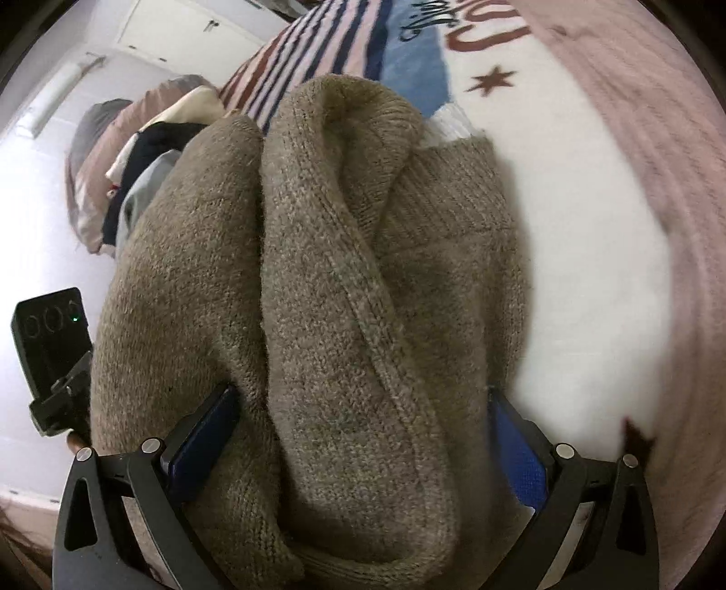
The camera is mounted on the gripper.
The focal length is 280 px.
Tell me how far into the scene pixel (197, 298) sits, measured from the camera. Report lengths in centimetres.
9.1 cm.
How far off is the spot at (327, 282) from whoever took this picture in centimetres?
7.7 cm.
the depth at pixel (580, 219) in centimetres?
9.1 cm.
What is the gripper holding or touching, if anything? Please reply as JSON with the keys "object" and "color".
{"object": "knitted garment or cloth", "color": "brownish grey"}
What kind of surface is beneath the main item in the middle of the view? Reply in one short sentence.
It is a soft, patterned fabric cover, with stripes, stars and some lettering on it.
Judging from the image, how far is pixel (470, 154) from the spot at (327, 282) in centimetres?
9.4 cm.
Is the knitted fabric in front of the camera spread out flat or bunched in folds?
Bunched in folds
